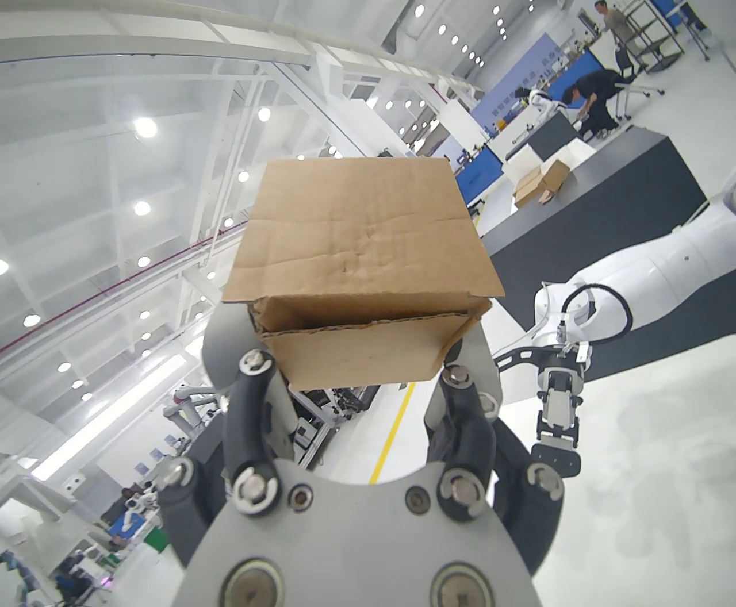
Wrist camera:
The depth at the carton near (357, 252) is 9 centimeters.
The real-world distance between the spot at (559, 340) and the spot at (121, 259) is approximately 655 centimeters.
The distance from the spot at (362, 6) to the carton near (357, 252) is 658 centimeters.
By my estimate, the spot at (491, 181) is 676 centimeters from the camera.
The distance of the spot at (540, 218) from the spot at (491, 181) is about 692 centimeters.
